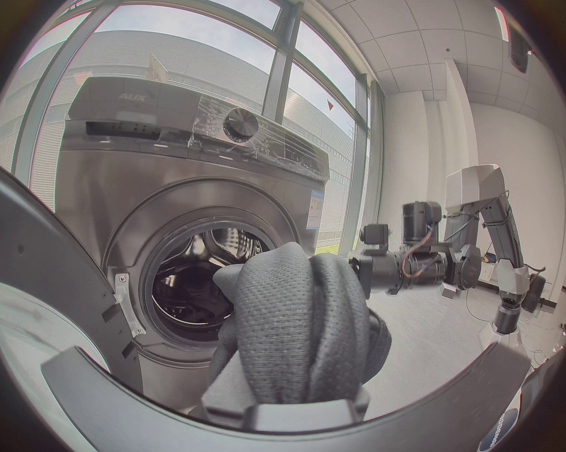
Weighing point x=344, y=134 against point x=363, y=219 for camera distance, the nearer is point x=344, y=134.
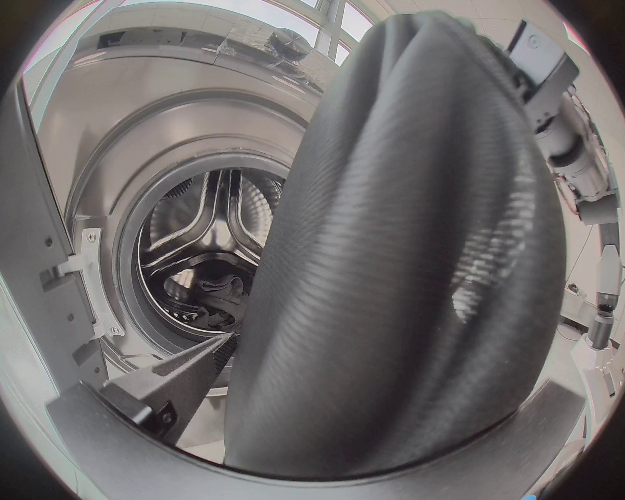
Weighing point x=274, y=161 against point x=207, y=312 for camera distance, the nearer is point x=274, y=161.
